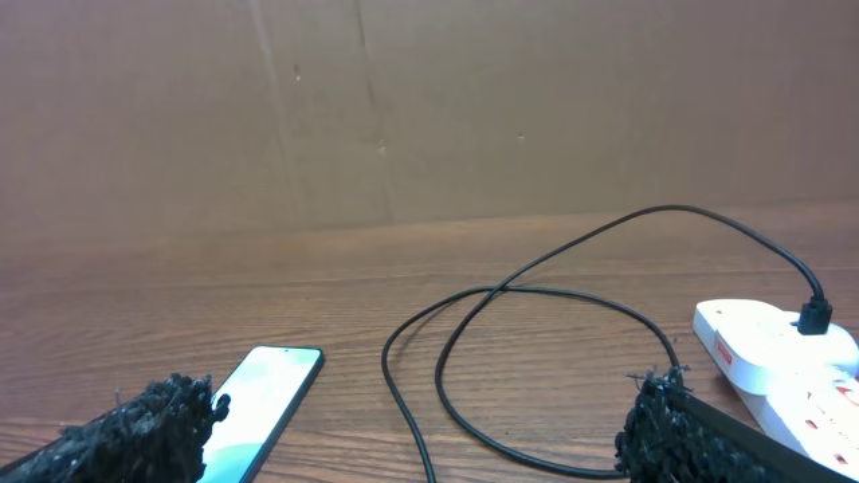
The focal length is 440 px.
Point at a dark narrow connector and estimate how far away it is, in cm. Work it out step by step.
Pixel: (815, 314)
Edge pixels: (810, 334), (819, 299)
Size in the image = √((819 − 810)² + (334 − 299)²) = 36 px
Real size ≈ 2.2 cm
Distance from the camera = focal length × real size ÷ size in the image = 440 × 2.2 ÷ 36 = 26.9 cm
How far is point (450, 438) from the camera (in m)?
0.303
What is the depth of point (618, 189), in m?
0.591
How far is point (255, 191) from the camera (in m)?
0.675
